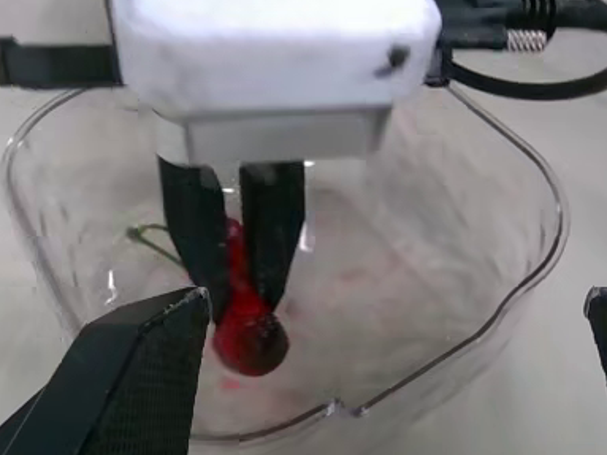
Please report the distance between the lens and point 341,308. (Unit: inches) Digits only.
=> 10.1
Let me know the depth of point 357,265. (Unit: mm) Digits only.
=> 270
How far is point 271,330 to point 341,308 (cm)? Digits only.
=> 6.0
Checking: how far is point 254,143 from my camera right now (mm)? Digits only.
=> 116
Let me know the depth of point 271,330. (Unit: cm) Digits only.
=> 20.3
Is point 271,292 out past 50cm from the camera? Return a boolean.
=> false
